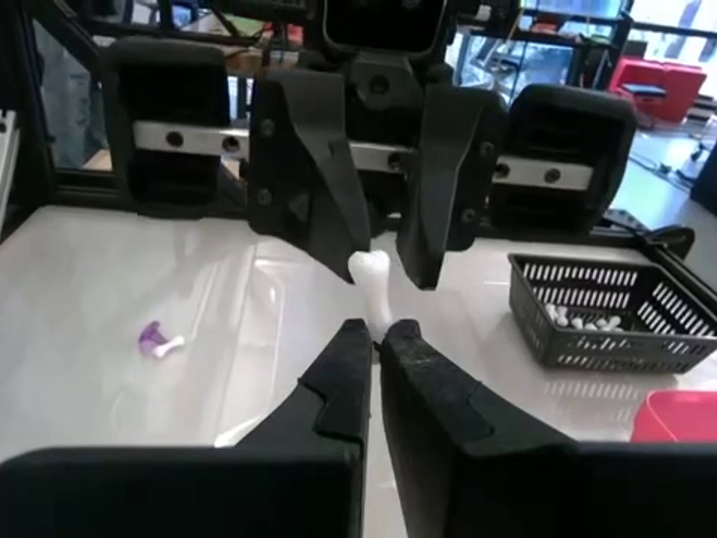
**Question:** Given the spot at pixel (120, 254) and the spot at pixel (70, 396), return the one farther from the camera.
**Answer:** the spot at pixel (120, 254)

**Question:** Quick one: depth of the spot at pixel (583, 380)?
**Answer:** 40.4 cm

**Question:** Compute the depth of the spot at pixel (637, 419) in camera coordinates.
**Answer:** 30.3 cm

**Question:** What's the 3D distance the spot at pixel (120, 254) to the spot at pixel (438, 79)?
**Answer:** 38.9 cm

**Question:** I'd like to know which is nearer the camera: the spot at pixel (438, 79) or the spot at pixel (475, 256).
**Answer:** the spot at pixel (438, 79)

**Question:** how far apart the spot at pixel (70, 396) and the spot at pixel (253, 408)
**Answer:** 12.2 cm

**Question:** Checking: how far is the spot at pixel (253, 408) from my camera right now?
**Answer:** 33.1 cm

